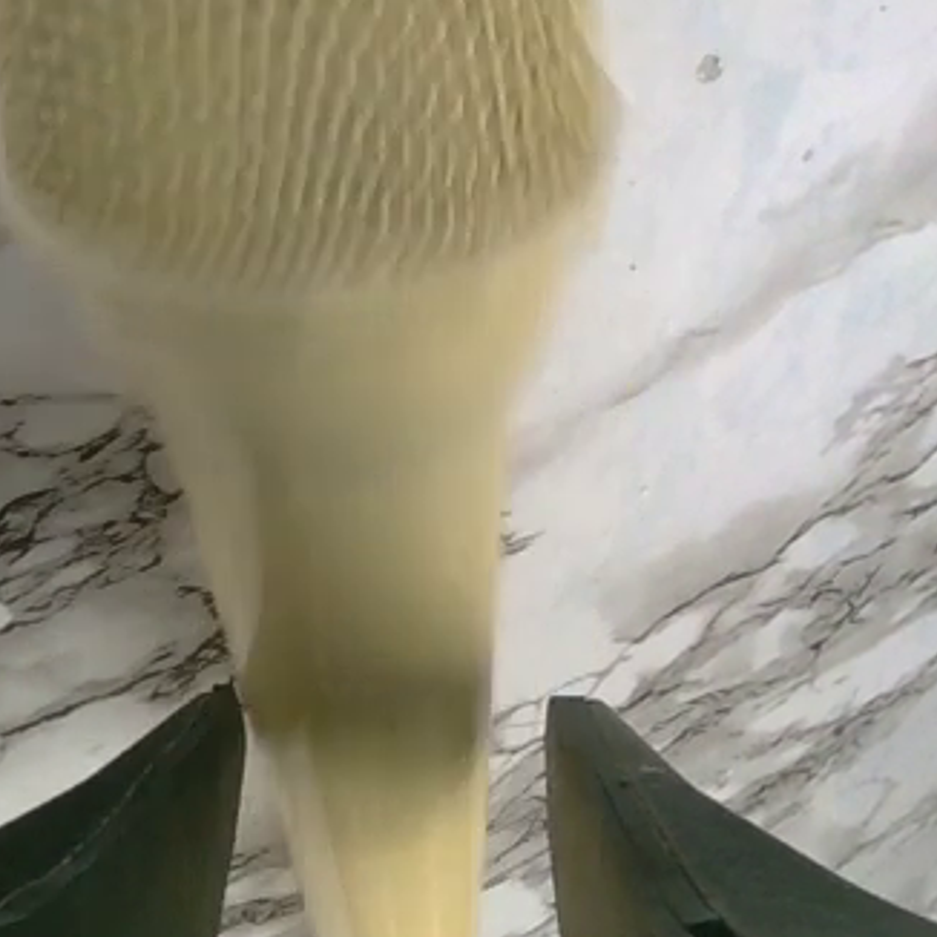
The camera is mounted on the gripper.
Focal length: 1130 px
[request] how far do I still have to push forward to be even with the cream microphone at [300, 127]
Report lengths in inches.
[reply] Approximately 0.8 in.
